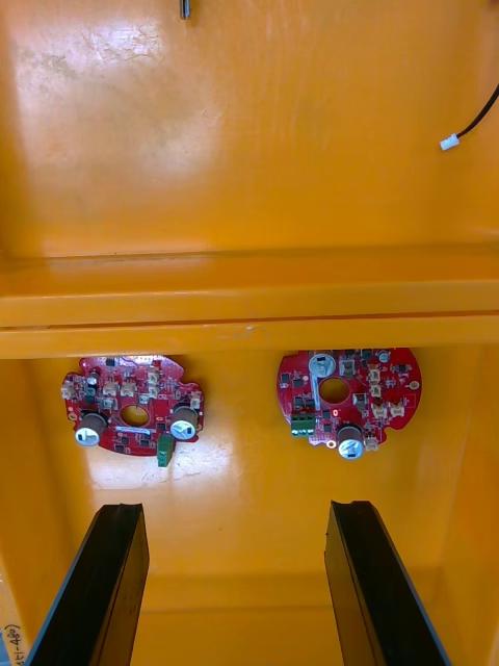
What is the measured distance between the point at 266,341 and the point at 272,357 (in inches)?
2.97

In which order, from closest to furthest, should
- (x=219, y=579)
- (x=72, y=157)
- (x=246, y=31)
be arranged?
(x=246, y=31) < (x=72, y=157) < (x=219, y=579)

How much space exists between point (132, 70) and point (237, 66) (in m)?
0.055

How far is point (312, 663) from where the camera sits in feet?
1.066

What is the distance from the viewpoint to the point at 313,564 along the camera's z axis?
0.332 m

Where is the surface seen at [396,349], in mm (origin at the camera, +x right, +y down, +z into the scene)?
(97, 16, 253)

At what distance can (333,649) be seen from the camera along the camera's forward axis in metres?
0.330

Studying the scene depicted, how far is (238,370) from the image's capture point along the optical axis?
0.891 feet

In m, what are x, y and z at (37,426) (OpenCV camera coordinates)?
(-0.140, 0.072, 0.282)

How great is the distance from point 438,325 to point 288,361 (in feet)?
0.325

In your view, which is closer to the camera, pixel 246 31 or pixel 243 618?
pixel 246 31

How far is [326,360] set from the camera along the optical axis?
24.5 cm

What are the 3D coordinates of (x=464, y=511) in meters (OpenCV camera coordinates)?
(0.165, 0.138, 0.296)

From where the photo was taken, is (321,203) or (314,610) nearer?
(321,203)

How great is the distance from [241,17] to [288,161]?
0.073m

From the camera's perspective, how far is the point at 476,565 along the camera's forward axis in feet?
0.938

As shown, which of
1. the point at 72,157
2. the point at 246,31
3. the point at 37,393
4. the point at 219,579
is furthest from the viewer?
the point at 219,579

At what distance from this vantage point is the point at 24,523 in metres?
0.273

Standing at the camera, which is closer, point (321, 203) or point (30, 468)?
point (321, 203)

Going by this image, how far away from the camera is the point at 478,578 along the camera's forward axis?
0.931 feet

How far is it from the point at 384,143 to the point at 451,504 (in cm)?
26.5

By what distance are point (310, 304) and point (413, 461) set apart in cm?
17.9

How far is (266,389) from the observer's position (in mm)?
276
